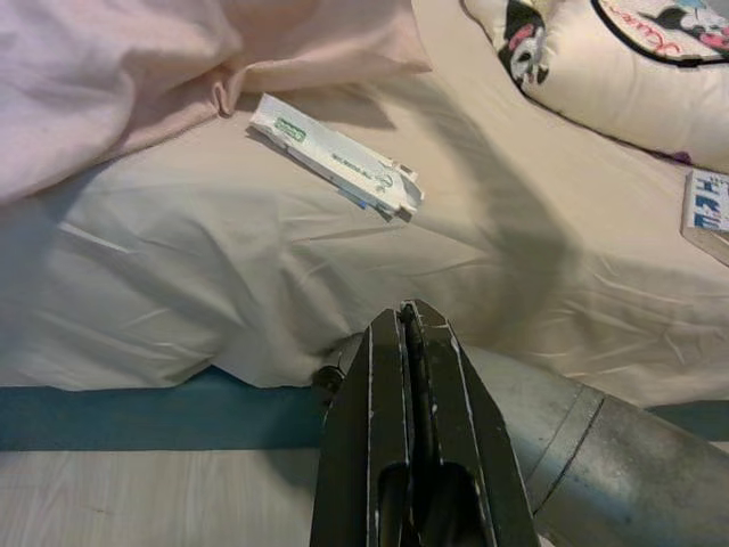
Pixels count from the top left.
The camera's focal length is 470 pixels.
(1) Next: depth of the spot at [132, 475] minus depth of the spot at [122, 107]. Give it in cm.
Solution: 26.8
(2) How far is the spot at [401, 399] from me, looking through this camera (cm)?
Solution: 7.5
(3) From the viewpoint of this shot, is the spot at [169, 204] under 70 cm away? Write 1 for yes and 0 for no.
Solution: 1
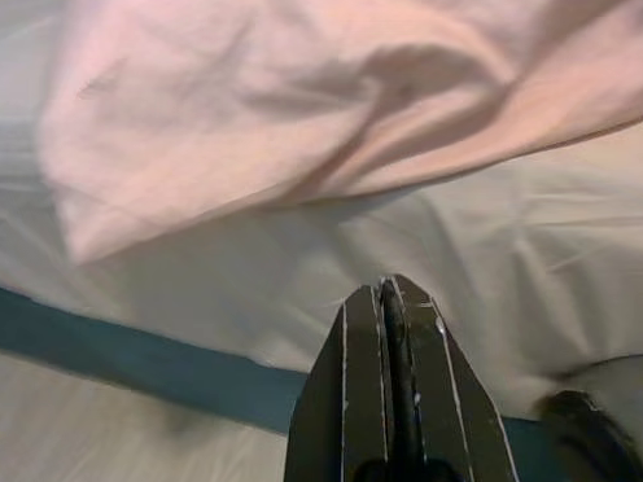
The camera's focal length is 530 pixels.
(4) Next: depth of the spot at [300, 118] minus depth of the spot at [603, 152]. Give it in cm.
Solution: -4.4
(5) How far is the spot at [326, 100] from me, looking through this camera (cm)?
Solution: 26.6
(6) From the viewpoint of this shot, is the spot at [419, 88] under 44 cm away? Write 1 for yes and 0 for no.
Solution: 1
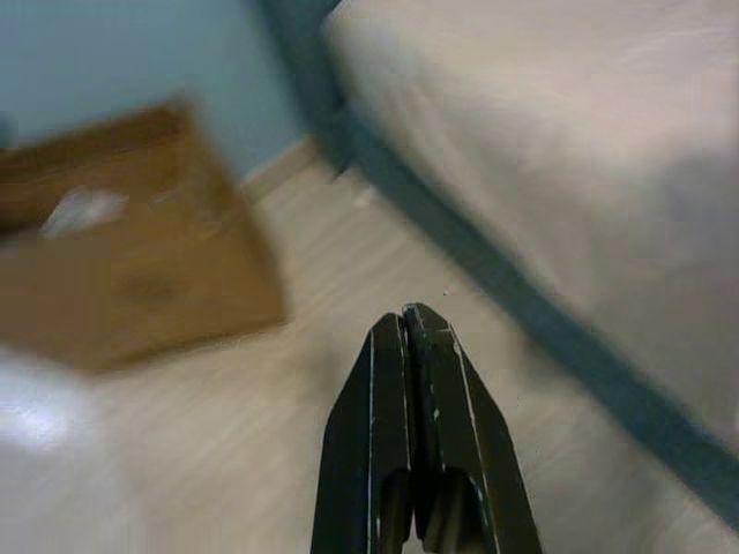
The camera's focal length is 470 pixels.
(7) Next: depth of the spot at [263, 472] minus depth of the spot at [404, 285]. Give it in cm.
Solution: -14.2
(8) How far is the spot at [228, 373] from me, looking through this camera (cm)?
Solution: 83.7
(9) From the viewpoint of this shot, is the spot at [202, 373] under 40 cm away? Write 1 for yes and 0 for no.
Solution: 0
